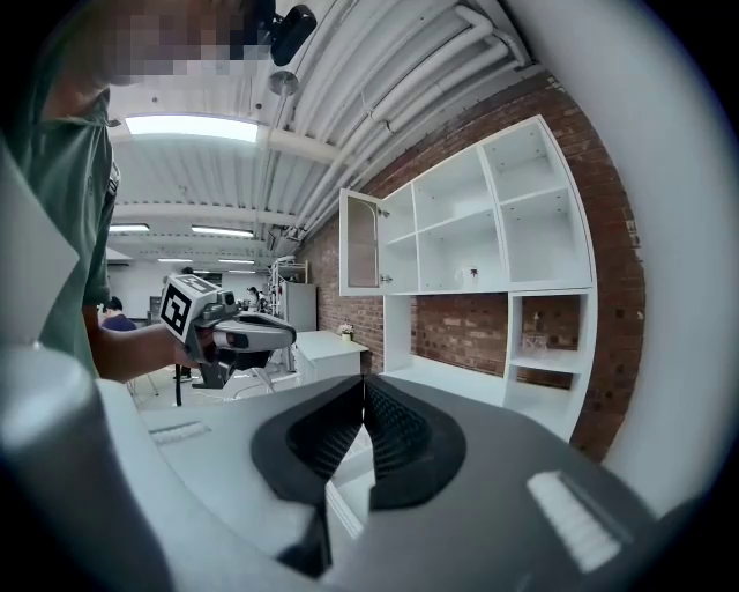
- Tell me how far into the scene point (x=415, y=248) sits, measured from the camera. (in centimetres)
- Estimated at 110.7 centimetres.
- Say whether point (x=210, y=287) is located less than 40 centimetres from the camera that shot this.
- Yes
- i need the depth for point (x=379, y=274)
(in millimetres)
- 1051 millimetres.
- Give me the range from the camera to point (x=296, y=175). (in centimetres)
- The camera is 199.5 centimetres from point (x=296, y=175).
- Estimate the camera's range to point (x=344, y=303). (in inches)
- Point (x=344, y=303) sits about 84.7 inches away.
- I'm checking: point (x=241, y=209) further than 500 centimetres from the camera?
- No
